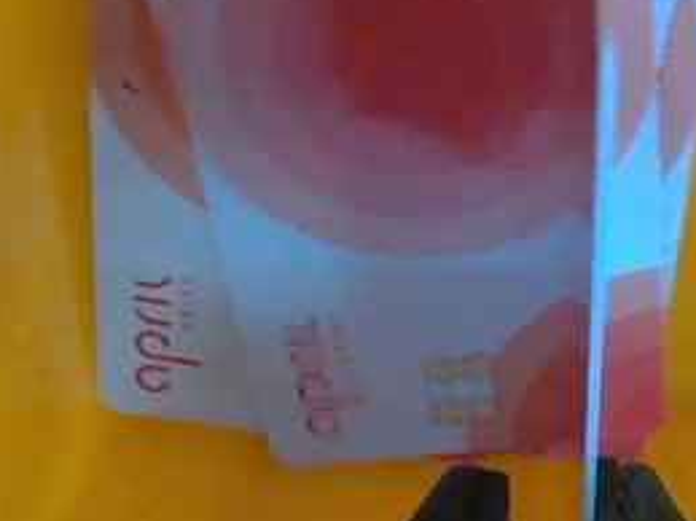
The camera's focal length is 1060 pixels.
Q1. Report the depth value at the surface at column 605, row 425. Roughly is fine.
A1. 14cm

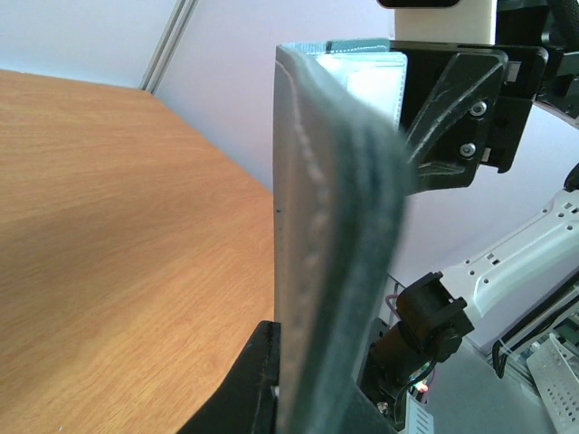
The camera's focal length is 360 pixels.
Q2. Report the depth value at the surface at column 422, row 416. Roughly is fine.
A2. 47cm

